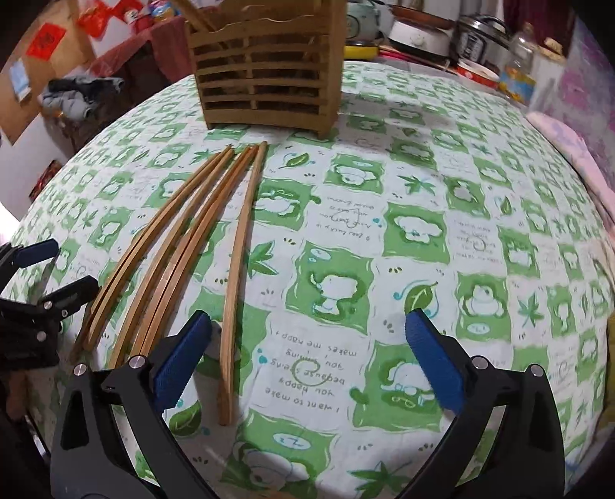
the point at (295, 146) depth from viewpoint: 196 mm
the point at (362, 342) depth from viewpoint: 103 mm
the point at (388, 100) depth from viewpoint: 269 mm
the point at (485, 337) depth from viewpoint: 97 mm
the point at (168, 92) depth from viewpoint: 377 mm
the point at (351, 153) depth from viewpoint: 189 mm
